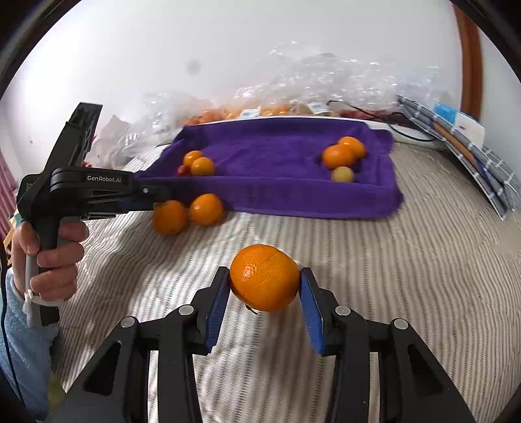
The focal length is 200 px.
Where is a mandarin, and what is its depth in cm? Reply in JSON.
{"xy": [264, 277], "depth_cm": 10.3}
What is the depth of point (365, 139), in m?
0.262
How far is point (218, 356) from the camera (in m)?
0.114
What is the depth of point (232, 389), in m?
0.096
